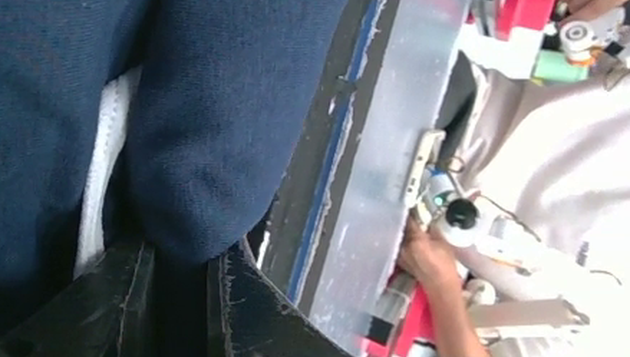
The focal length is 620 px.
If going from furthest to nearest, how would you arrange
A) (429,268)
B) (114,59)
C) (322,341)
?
(429,268), (114,59), (322,341)

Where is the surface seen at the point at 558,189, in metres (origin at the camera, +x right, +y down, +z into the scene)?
(0.396, 0.015, 1.102)

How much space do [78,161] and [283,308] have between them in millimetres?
41

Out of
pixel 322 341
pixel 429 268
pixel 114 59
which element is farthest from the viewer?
pixel 429 268

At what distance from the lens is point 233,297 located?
0.091m

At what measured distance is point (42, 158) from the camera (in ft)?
0.294

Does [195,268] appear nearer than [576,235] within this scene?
Yes

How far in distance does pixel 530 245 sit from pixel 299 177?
859mm

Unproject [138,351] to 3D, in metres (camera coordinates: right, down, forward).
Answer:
(-0.020, 0.020, 0.070)

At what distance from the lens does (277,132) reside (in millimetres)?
118

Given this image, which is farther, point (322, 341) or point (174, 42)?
point (174, 42)

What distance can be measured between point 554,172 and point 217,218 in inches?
42.41

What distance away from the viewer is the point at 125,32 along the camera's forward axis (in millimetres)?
97

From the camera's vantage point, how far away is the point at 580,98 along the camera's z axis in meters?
1.101

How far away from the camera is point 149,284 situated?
0.095m

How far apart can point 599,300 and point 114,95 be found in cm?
106.7

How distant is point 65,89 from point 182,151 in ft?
0.084

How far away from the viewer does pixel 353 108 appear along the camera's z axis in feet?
1.013

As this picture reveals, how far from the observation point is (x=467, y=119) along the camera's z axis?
3.452 ft

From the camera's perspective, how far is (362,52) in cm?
29.5

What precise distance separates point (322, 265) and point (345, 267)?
85 mm

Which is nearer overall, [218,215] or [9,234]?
[9,234]

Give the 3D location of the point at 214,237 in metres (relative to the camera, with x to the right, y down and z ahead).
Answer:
(-0.018, 0.010, 0.112)
